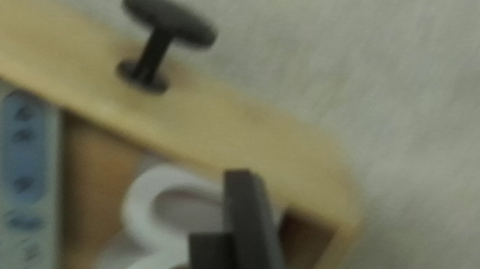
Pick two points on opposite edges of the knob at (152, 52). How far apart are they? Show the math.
Physical size ≈ 2.8 cm
Endpoints: (136, 84), (177, 3)
Size in the image = √((177 - 136)² + (84 - 3)²) = 91 px
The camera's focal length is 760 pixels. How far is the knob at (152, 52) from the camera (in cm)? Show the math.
Distance from the camera = focal length × physical size / size in the image = 760 × 2.8 / 91 = 23.4 cm
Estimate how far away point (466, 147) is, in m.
0.364
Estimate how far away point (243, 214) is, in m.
0.129
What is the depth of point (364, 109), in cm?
36.0
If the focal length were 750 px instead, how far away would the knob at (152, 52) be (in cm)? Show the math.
Distance from the camera = focal length × physical size / size in the image = 750 × 2.8 / 91 = 23.1 cm
